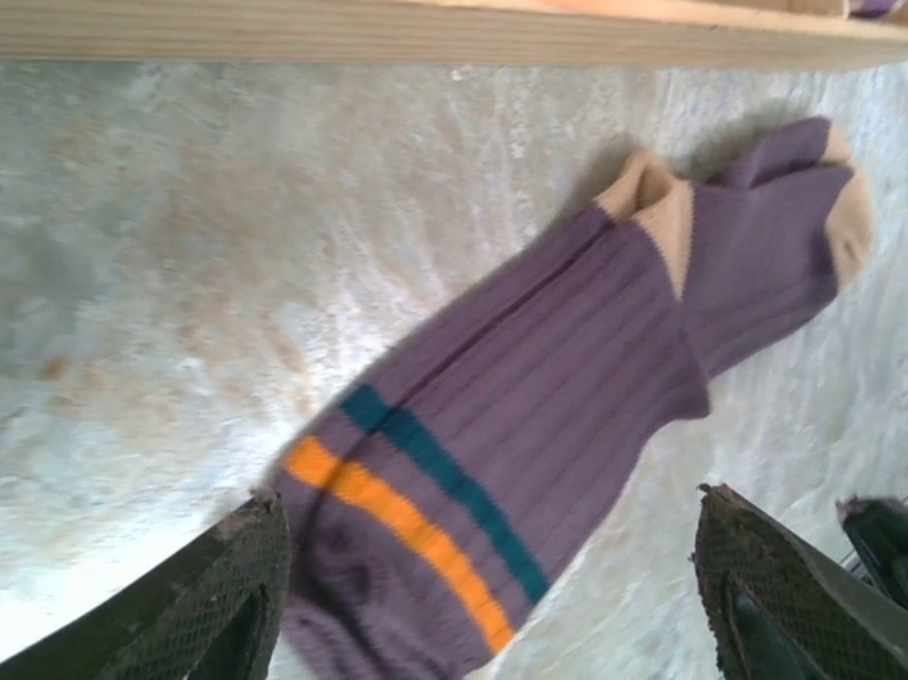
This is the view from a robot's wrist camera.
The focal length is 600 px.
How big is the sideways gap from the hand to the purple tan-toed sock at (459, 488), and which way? 0.9 cm to the left
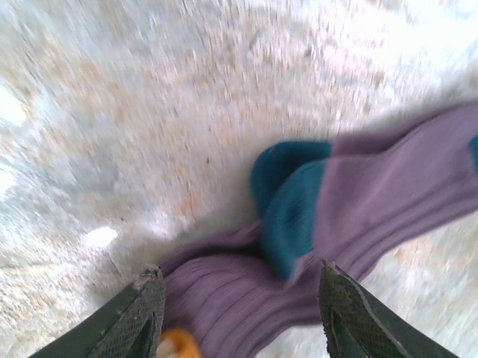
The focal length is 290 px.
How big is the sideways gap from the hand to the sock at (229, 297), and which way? 0.5 cm to the left
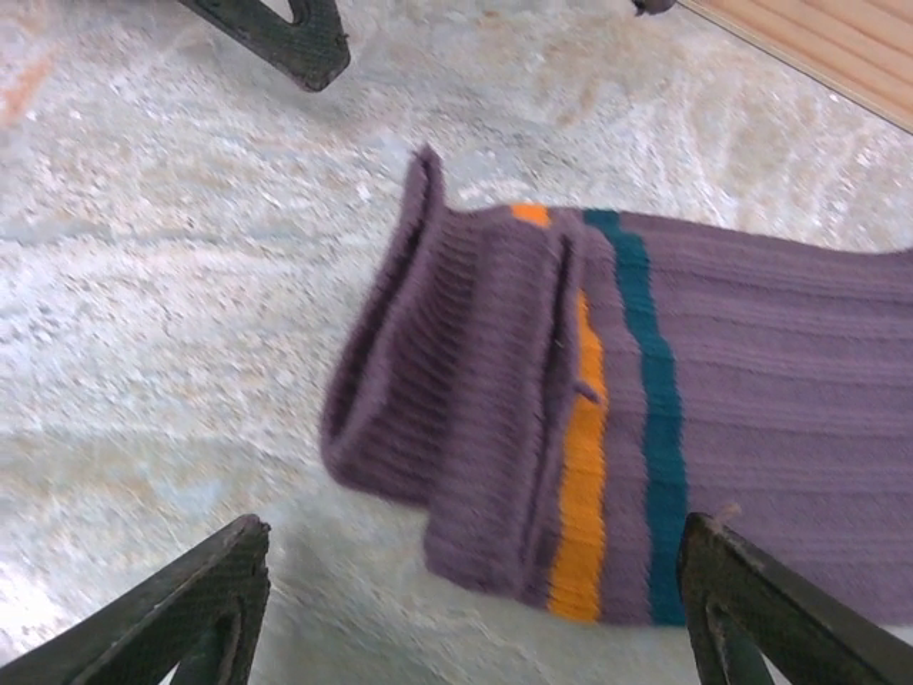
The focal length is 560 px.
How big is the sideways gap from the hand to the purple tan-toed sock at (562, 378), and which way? 1.8 cm to the right
